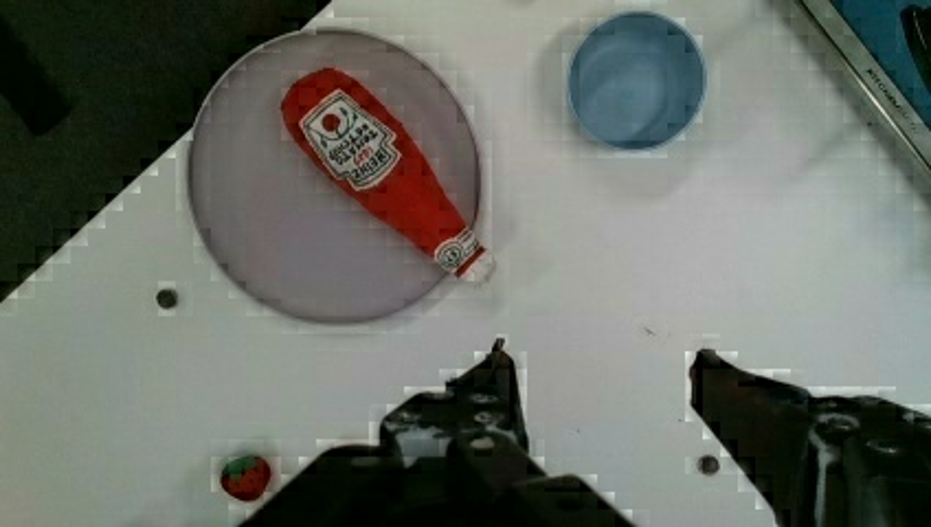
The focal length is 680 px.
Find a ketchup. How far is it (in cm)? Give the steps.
Position in the image: (374, 170)
Edge pixels: (296, 82), (489, 275)
Apparent size = √((489 − 296)² + (275 − 82)²) = 273 px
True size ≈ 22.1 cm
Depth = focal length × true size ÷ apparent size = 680 × 22.1 ÷ 273 = 55.0 cm
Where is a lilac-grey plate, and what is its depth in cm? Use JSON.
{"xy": [273, 240], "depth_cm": 57.5}
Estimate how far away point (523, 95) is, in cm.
58.7
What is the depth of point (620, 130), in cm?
58.4
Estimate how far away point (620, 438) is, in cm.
59.5
